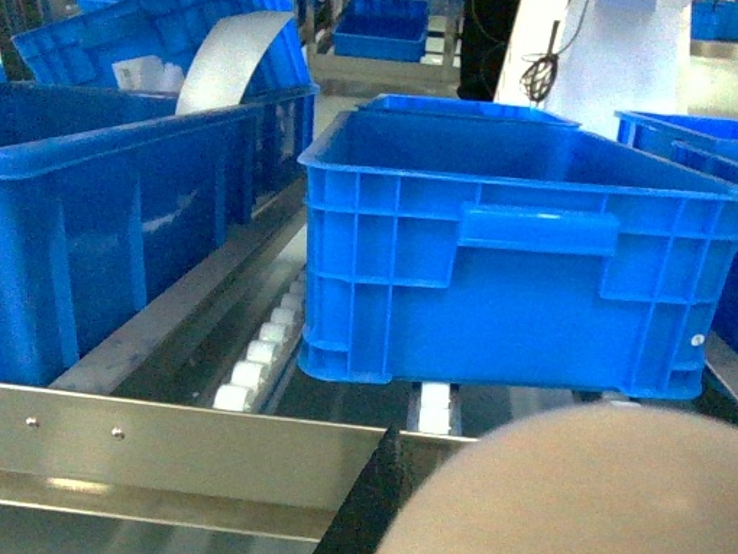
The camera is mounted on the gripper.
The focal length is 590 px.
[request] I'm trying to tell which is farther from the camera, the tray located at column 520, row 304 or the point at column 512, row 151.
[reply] the point at column 512, row 151
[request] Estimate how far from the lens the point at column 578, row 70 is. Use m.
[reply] 1.402 m
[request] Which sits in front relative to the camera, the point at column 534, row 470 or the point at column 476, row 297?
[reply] the point at column 534, row 470
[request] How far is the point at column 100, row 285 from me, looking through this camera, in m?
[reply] 0.446 m
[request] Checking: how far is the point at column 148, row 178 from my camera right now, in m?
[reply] 0.494 m
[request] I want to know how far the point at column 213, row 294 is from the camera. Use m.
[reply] 0.555 m
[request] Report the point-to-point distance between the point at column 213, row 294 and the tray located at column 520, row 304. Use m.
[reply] 0.290 m
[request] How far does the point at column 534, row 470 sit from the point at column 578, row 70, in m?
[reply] 1.507 m
